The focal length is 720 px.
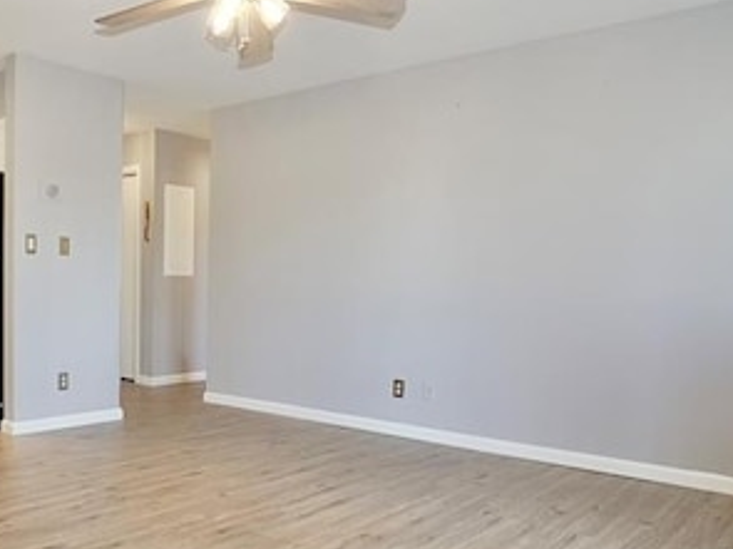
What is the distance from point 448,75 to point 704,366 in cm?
236

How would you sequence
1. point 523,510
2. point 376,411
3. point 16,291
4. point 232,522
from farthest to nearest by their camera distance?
point 376,411 → point 16,291 → point 523,510 → point 232,522

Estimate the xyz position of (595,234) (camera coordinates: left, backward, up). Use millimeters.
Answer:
(-1267, -4673, 212)

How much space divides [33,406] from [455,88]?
358 cm

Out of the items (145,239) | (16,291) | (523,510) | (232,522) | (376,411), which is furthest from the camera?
(145,239)

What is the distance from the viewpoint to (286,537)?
296cm

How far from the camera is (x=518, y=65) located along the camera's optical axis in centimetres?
495

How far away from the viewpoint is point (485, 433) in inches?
195

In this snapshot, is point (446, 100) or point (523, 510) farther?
point (446, 100)

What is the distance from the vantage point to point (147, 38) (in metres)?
4.38

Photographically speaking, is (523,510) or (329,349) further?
(329,349)

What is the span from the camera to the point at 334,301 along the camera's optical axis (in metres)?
5.60

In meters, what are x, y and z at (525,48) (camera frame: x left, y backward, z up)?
(-0.91, -4.92, 1.37)

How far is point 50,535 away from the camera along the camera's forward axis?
2724mm

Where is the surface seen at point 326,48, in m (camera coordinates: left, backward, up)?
(0.30, -4.82, 1.44)

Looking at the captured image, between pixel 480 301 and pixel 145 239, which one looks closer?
pixel 480 301

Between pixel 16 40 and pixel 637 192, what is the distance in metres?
3.79

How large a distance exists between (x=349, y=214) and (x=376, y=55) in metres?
1.14

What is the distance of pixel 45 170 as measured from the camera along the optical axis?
4.70 m

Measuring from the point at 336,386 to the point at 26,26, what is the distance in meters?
3.29

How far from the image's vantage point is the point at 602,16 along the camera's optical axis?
4.51 meters

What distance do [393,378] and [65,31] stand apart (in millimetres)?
3185

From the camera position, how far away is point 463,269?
509cm
